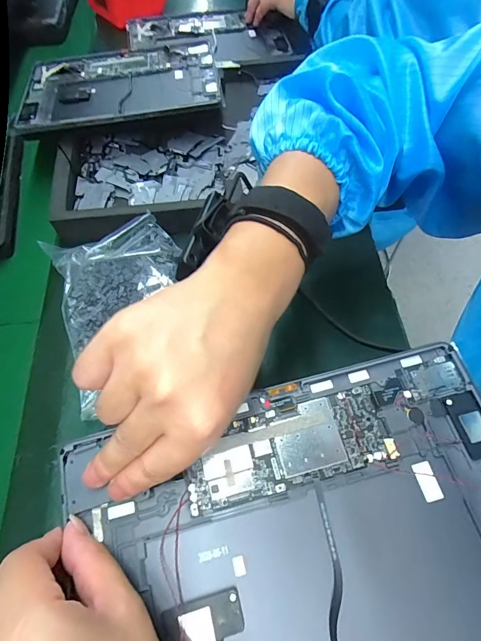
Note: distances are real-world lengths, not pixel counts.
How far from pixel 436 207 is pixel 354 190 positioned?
0.085m

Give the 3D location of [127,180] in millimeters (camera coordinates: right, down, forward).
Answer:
(-142, -176, 450)

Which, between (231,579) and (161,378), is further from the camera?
(231,579)

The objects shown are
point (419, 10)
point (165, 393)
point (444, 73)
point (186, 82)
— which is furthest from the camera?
point (186, 82)

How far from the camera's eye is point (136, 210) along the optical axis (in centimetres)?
41.1

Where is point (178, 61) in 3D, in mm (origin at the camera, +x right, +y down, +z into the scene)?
(-86, -358, 496)

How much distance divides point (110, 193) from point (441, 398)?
1.350 feet

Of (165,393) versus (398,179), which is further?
(398,179)

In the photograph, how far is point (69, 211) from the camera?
1.369 feet

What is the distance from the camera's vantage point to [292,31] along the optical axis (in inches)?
22.55

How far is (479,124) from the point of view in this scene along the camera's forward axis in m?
0.223

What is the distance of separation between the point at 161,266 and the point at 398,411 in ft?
0.919

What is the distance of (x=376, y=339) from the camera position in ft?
1.216

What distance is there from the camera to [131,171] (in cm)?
45.6

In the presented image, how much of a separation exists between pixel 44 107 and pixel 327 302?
0.430m

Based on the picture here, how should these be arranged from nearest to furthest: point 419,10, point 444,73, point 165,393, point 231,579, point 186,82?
1. point 165,393
2. point 231,579
3. point 444,73
4. point 419,10
5. point 186,82

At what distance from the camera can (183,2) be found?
74.1 centimetres

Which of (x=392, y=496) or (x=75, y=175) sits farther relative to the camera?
(x=75, y=175)

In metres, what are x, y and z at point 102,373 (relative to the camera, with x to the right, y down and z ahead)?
(-0.064, 0.025, 0.165)

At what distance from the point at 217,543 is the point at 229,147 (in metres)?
0.454

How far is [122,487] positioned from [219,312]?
0.108 metres

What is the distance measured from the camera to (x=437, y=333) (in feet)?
3.834

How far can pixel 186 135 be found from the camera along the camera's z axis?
1.609 feet
